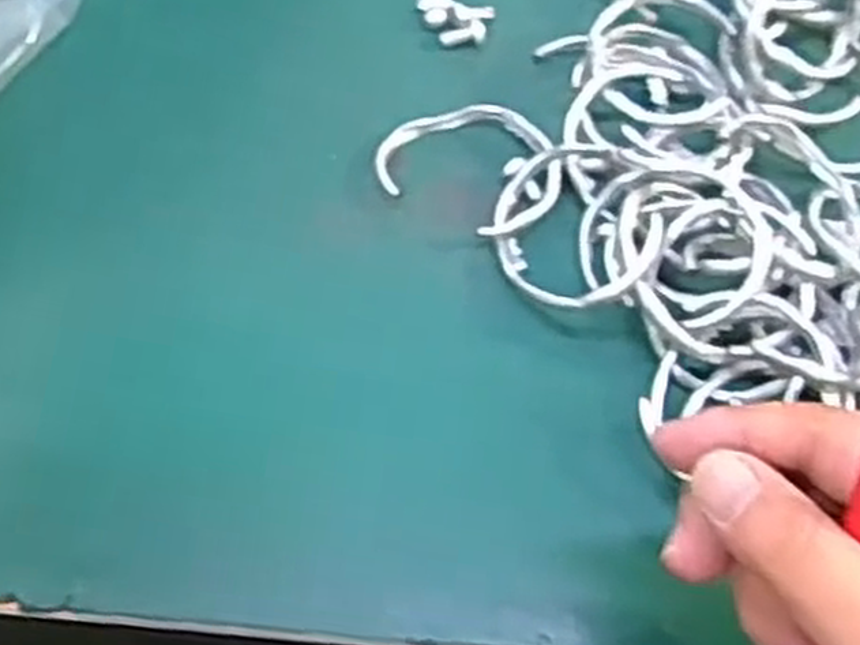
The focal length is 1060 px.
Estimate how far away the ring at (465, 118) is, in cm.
40.2
